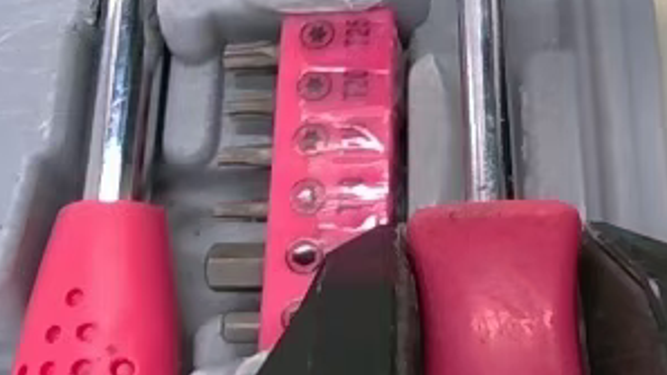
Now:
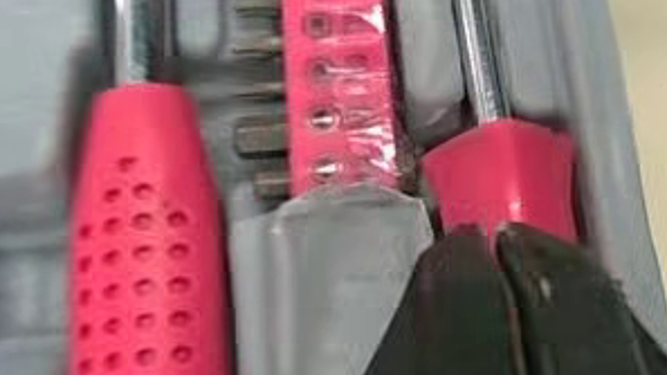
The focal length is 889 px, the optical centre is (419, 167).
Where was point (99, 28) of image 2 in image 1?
[75, 128]
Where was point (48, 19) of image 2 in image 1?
[15, 119]
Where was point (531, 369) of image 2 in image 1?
on the gripper
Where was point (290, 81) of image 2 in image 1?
[273, 205]
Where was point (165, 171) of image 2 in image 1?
[115, 309]
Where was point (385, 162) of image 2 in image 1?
hidden
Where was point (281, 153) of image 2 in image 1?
[256, 290]
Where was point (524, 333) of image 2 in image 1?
on the gripper
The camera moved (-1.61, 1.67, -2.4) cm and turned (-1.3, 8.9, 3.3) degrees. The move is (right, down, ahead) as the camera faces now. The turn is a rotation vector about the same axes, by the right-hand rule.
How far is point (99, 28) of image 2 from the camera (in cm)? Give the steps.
Same point in image 1: (75, 128)
Lens distortion: small
With the camera's turn undone = (75, 128) rotated by (1.3, -8.9, -3.3) degrees = (-98, 130)
Parallax in x = -98 - 99 = -197 px
Pixels from centre = -98 - 419 = -517 px
Depth = (focal length * move right - pixels from centre * move ahead) / parallax = (889 * (-1.61) - (-517) * (-2.4)) / (-197) = (-1431.29 - 1240.8) / (-197) = -2672.09 / (-197) = 13.6 cm
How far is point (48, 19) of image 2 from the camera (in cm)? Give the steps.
Same point in image 1: (15, 119)
Lens distortion: small
With the camera's turn undone = (15, 119) rotated by (1.3, -8.9, -3.3) degrees = (-169, 123)
Parallax in x = -169 - 48 = -217 px
Pixels from centre = -169 - 419 = -588 px
Depth = (focal length * move right - pixels from centre * move ahead) / parallax = (889 * (-1.61) - (-588) * (-2.4)) / (-217) = (-1431.29 - 1411.2) / (-217) = -2842.49 / (-217) = 13.1 cm
